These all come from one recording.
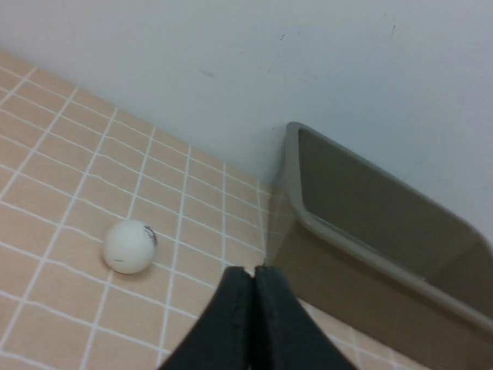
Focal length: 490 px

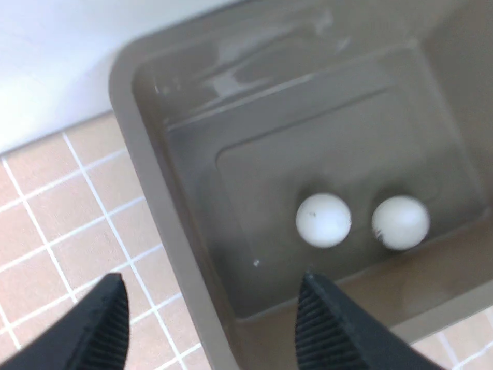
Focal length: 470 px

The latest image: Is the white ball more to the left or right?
Right

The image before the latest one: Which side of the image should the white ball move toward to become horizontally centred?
Right

